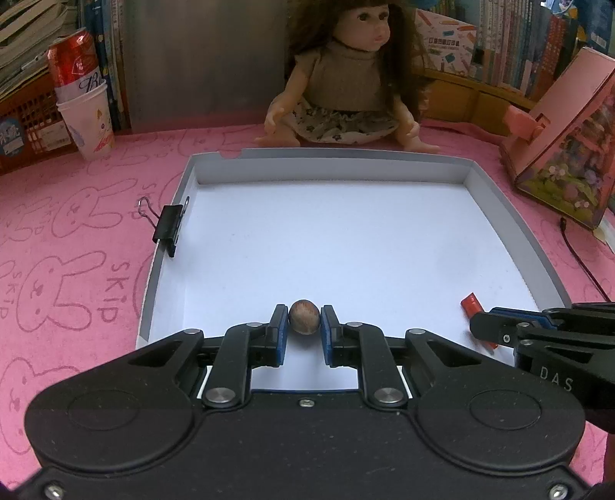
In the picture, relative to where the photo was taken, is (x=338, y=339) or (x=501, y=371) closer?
(x=501, y=371)

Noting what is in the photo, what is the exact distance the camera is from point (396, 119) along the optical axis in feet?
1.00

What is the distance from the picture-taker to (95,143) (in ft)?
0.94

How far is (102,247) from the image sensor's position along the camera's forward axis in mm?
202

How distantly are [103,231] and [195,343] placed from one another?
0.661ft

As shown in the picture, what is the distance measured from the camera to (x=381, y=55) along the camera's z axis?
0.894 feet

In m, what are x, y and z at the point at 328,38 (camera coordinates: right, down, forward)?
(0.024, -0.223, 0.256)

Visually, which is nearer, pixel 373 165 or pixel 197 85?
pixel 373 165

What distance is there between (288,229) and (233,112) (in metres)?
0.23

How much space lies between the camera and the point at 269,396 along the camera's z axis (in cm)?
6.1

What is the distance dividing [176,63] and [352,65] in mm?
232

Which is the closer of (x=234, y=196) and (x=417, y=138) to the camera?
(x=234, y=196)

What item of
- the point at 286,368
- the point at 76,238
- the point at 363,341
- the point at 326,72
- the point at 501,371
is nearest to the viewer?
the point at 501,371

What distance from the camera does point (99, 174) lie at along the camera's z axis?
0.28 m

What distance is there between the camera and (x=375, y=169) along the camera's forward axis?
272 millimetres

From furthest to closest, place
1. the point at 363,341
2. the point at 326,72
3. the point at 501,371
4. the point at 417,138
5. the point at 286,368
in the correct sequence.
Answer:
the point at 417,138
the point at 326,72
the point at 286,368
the point at 363,341
the point at 501,371

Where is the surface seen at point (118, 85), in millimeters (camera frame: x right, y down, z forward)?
(-262, -220, 292)

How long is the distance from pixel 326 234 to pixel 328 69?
0.20 meters

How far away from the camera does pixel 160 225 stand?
6.91 inches

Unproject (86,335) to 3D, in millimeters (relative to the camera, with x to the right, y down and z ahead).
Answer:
(-155, 65, 150)

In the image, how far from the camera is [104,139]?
29.5 centimetres

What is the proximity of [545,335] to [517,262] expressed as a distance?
14.0cm

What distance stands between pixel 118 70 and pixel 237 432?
0.44 m
